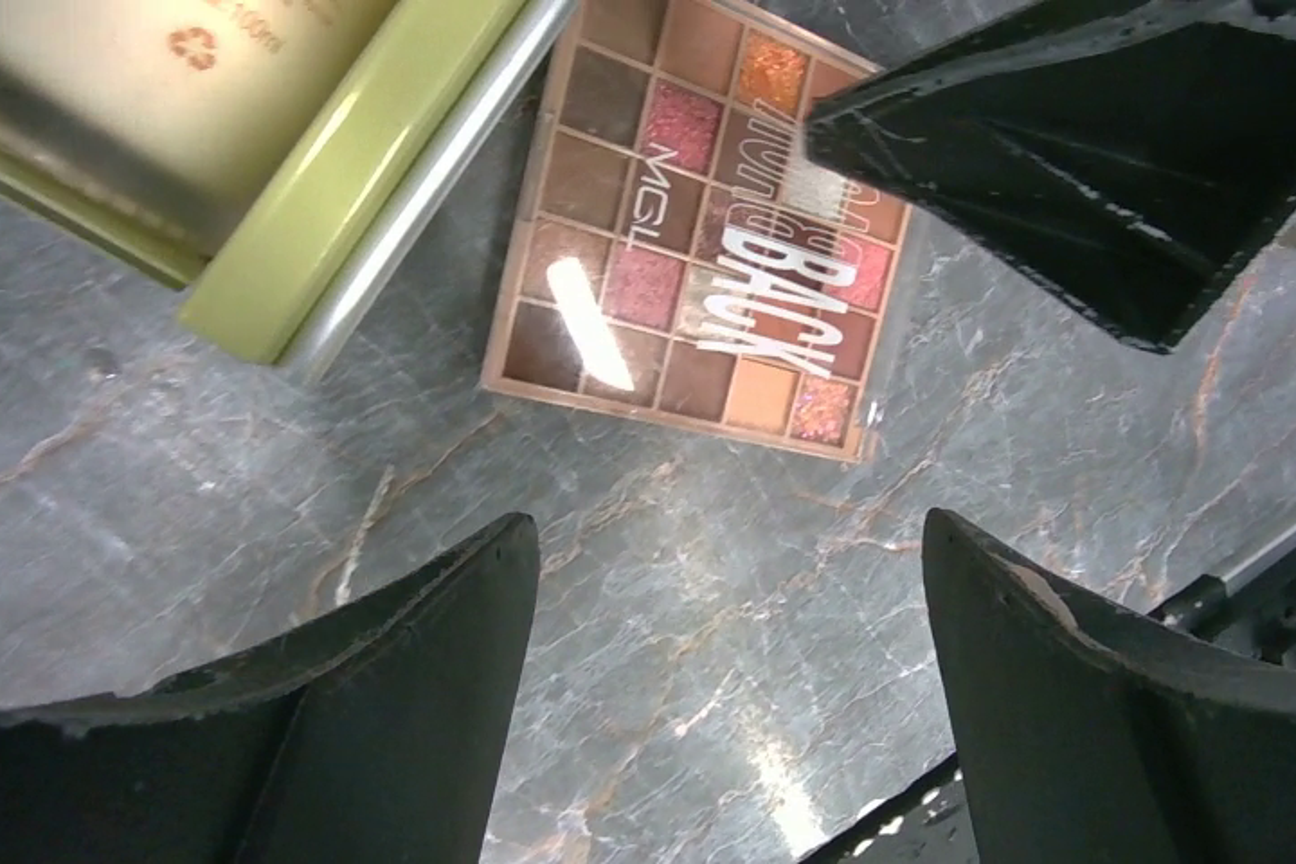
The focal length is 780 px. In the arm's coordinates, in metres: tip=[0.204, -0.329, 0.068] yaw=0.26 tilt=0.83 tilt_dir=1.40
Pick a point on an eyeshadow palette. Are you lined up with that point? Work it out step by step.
Eyeshadow palette: pixel (695, 310)
Spot straight below the gripper: (636, 476)
Error right in the picture ≈ 0.014 m
Error up in the picture ≈ 0.043 m
Picture right, in the arm's axes = (cos(yaw), sin(yaw)) = (cos(0.26), sin(0.26)) = (0.966, 0.257)
Picture up, in the arm's axes = (-sin(yaw), cos(yaw)) = (-0.257, 0.966)
Move = error right · picture right + error up · picture up = 0.014 · (0.966, 0.257) + 0.043 · (-0.257, 0.966) = (0.002, 0.045) m
Goal = tip + move = (0.204, -0.329) + (0.002, 0.045) = (0.206, -0.284) m
Distance to move = √(0.002² + 0.045²) = 0.045 m
Lined up (within 0.02 m)? 0.045 ≥ 0.02, so no
